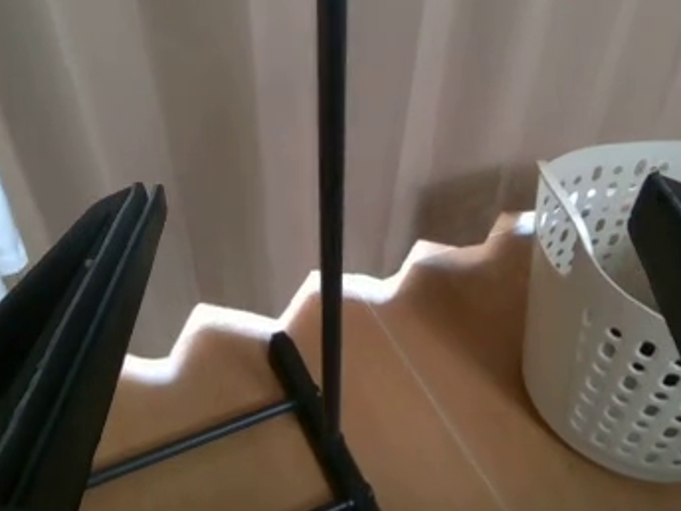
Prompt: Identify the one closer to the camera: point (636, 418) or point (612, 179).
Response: Point (636, 418)

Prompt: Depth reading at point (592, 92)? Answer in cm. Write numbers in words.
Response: One hundred seven centimetres

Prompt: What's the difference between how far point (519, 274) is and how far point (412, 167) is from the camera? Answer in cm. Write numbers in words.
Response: Nineteen centimetres

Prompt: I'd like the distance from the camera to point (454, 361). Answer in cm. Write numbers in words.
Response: One hundred three centimetres

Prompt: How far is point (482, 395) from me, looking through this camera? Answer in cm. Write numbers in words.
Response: Ninety-nine centimetres

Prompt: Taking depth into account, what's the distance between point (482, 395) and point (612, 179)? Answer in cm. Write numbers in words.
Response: Thirty-seven centimetres

